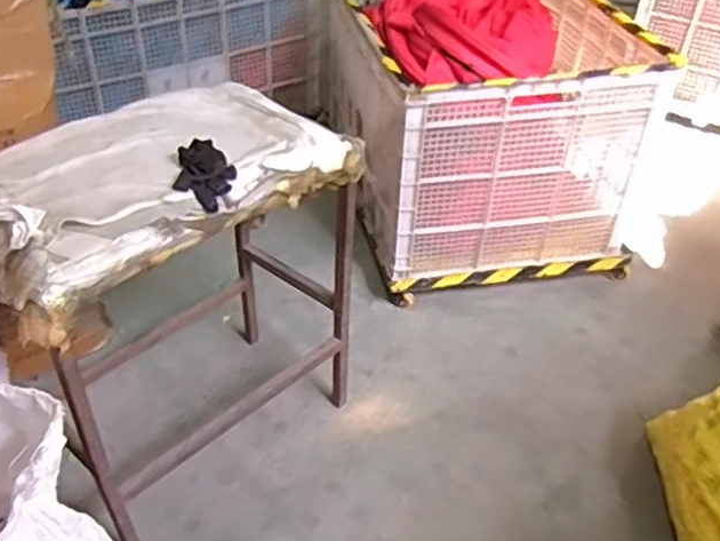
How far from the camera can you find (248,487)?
4.970 ft

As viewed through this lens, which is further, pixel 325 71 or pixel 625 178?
pixel 325 71

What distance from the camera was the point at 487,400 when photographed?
1.76 m

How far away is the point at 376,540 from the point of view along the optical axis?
4.721 feet

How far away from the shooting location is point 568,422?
172.0 centimetres

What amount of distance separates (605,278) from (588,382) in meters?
0.46

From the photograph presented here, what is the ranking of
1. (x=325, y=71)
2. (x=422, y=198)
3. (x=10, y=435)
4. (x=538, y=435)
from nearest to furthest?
(x=10, y=435), (x=538, y=435), (x=422, y=198), (x=325, y=71)

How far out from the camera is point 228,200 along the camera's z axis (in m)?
1.10

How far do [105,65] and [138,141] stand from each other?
125.6 centimetres

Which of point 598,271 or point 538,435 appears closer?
point 538,435

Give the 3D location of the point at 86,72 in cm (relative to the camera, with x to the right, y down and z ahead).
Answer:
(-86.0, -61.2, 226.7)

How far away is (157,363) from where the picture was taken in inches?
70.38

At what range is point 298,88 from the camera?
108.96 inches

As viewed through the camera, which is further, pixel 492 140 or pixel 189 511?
pixel 492 140

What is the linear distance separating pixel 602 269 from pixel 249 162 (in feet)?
4.31

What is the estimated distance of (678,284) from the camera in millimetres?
2198

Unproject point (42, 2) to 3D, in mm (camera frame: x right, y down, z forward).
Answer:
(-562, -467, 1287)

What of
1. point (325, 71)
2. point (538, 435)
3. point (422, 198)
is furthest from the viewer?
point (325, 71)

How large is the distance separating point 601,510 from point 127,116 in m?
1.24

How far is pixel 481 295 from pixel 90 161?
1242mm

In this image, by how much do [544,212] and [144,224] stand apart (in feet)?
4.18

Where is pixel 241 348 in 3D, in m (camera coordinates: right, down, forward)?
(-0.316, 0.208, 1.875)

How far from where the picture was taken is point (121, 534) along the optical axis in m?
1.31
